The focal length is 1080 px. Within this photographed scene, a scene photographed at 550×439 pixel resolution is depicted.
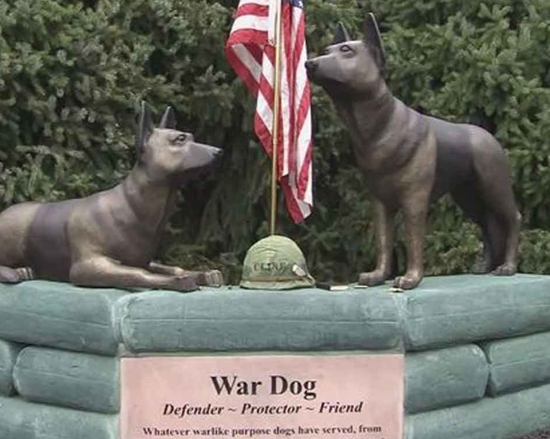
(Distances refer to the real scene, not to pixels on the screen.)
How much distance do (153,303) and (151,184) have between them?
624 millimetres

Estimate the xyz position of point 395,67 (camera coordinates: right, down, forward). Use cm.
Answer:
(83, -105, 742)

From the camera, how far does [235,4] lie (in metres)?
7.70

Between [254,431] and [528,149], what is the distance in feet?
10.2

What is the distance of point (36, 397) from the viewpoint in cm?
479

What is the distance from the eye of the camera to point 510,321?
511cm

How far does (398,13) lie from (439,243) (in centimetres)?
181

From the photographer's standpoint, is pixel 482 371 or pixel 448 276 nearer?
pixel 482 371

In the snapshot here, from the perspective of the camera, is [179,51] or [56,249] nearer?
[56,249]

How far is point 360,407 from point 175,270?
1.11 m

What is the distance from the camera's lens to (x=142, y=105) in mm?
5117

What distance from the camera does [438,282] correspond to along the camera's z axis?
532cm

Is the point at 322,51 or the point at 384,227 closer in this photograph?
the point at 384,227

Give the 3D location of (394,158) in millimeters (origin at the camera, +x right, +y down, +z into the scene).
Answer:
(557, -286, 5019)

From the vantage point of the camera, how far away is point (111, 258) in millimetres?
4855

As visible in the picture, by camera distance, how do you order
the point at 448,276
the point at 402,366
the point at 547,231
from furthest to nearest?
the point at 547,231, the point at 448,276, the point at 402,366

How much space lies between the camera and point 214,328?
4.49 meters

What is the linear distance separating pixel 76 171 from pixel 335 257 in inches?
79.9

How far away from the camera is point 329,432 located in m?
4.63

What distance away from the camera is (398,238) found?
7186mm

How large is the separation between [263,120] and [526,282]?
162 cm

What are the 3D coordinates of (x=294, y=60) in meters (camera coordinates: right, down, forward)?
(0.10, -0.84, 5.69)

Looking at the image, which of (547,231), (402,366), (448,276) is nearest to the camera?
(402,366)
